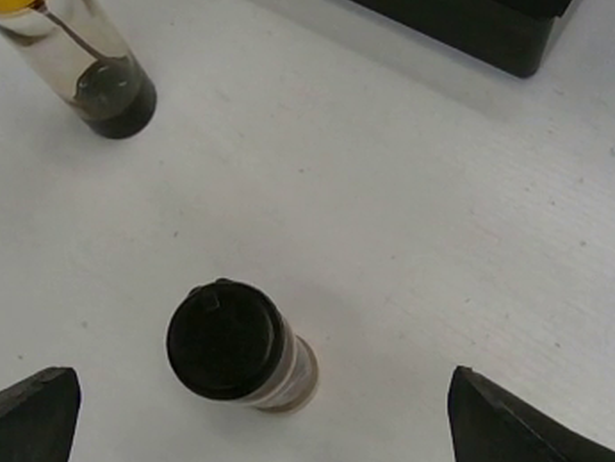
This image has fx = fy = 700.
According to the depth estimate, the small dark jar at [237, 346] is 231 mm from the camera.
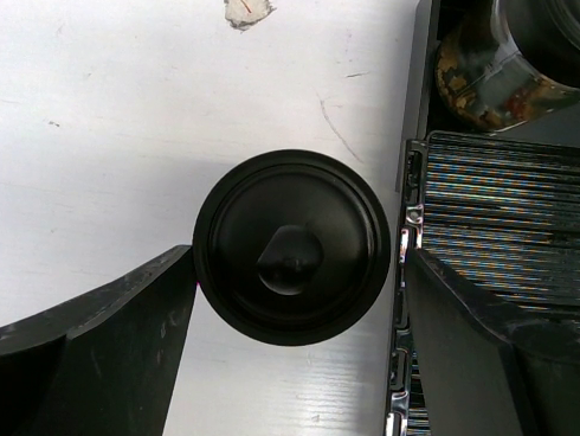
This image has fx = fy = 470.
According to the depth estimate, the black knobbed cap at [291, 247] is 130 mm from the camera.
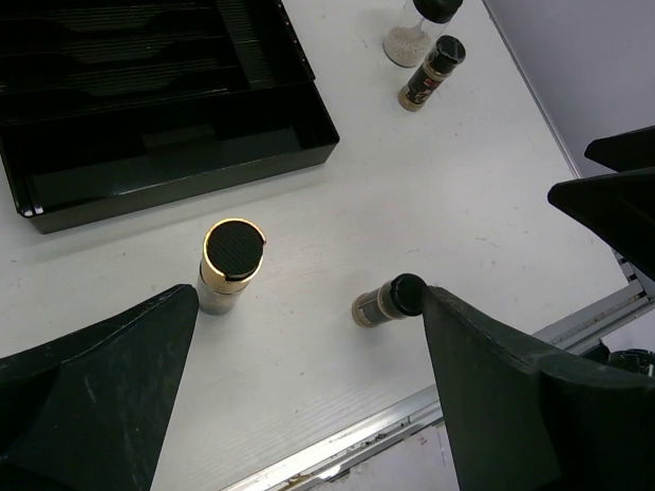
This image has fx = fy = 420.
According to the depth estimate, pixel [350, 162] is 534 mm from the camera.
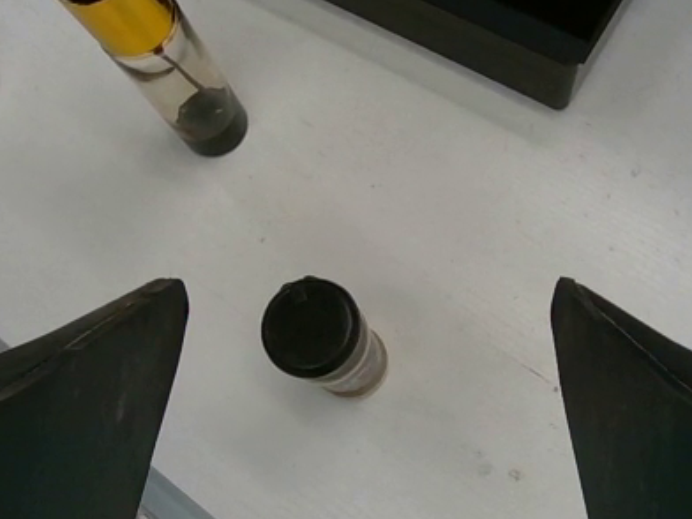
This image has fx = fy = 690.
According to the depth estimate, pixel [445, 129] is 410 mm from the camera.
